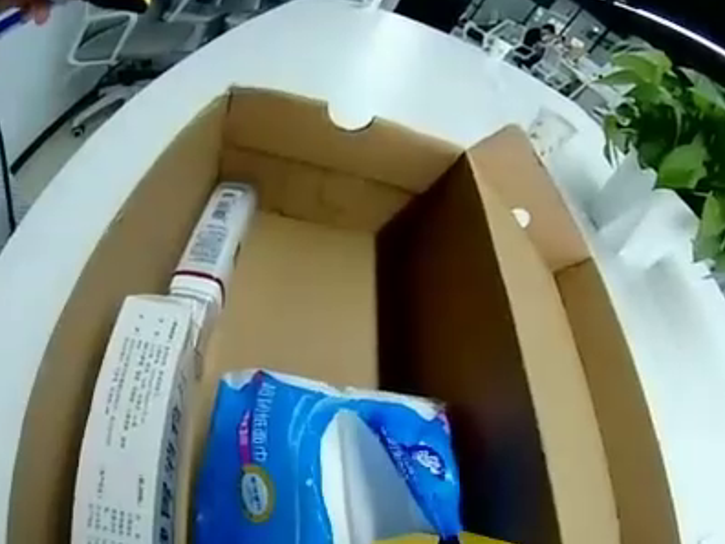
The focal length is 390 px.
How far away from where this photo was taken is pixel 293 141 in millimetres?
229

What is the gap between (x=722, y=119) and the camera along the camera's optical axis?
275mm

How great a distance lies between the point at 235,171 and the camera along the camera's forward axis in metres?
0.238

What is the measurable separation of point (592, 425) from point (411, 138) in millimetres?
223

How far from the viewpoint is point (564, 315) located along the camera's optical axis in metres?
0.273

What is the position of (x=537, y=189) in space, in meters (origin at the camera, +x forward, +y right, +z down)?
(0.255, 0.121, -0.064)

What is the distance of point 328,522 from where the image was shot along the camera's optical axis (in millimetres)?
96

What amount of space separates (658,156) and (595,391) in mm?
330

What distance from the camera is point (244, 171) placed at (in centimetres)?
23.9

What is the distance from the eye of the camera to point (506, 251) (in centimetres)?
17.6

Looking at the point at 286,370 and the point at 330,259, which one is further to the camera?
the point at 330,259

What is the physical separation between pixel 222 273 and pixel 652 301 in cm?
50.9

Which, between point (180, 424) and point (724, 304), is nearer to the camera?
point (180, 424)

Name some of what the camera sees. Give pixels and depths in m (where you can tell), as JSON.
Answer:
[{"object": "tube", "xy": [211, 239], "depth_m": 0.198}, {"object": "blue tissue pack", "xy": [312, 513], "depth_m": 0.097}, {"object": "white carton", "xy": [123, 477]}, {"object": "open cardboard box", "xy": [577, 413]}]

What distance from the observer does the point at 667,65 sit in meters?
0.337

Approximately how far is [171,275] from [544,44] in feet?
19.311

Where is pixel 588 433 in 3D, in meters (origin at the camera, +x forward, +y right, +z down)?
(0.201, 0.143, 0.101)
